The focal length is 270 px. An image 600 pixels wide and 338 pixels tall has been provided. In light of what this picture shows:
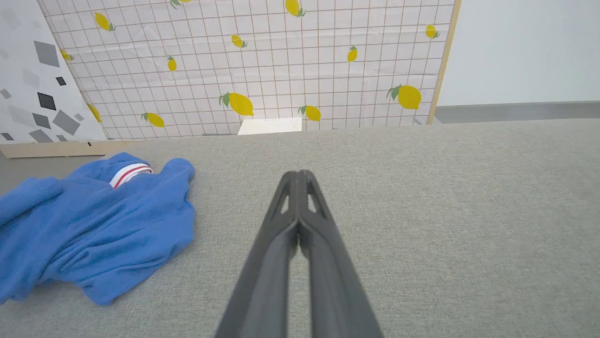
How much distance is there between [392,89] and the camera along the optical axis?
35.78 inches

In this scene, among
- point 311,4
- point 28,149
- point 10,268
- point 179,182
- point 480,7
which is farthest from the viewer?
point 28,149

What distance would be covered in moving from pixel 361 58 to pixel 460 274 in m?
0.76

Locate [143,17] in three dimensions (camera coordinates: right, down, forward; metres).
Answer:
(-0.480, -0.466, 0.763)

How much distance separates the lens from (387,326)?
0.667 feet

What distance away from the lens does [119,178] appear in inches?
13.26

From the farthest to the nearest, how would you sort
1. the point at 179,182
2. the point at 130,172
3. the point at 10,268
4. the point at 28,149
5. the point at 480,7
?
the point at 28,149 > the point at 480,7 > the point at 130,172 > the point at 179,182 > the point at 10,268

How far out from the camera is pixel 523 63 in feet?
3.39

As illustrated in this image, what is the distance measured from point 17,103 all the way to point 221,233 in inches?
50.13

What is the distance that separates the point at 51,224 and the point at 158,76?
2.619 feet

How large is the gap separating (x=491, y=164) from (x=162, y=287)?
0.41m

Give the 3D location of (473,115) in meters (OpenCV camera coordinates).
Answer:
(0.761, -0.237, 1.166)

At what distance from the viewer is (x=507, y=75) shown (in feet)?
3.49

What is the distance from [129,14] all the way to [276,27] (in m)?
0.45

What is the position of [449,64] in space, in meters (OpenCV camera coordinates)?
(0.585, -0.411, 1.033)

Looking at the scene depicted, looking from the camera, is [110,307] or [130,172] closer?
[110,307]

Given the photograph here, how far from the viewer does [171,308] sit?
0.723 feet

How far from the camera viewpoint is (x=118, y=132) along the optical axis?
1.02 m

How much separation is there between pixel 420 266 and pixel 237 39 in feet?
2.67

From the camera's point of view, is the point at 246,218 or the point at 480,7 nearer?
the point at 246,218

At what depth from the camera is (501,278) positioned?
226 mm

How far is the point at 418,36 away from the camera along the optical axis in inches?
31.69

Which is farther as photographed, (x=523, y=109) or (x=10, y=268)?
(x=523, y=109)
